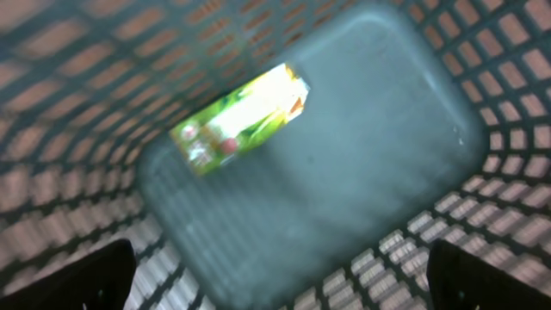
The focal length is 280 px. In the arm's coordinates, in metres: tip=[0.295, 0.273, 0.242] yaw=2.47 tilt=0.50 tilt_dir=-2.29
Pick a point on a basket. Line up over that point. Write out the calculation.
Basket: at (406, 164)
Spot straight below the gripper: (270, 195)
Gap right in the image ≈ 0.153 m
Gap up in the image ≈ 0.035 m
Image right, in the arm's axes = (cos(yaw), sin(yaw)) = (cos(2.47), sin(2.47)) = (-0.783, 0.622)
Image up, in the arm's axes = (-sin(yaw), cos(yaw)) = (-0.622, -0.783)
Move = gap right × image right + gap up × image up = 0.153 × (-0.783, 0.622) + 0.035 × (-0.622, -0.783) = (-0.142, 0.068) m
New position = tip + move = (0.295, 0.273) + (-0.142, 0.068) = (0.153, 0.341) m
Distance to move = √((-0.142)² + 0.068²) = 0.157 m
Lined up already (within 0.02 m)? 0.157 ≥ 0.02, so no
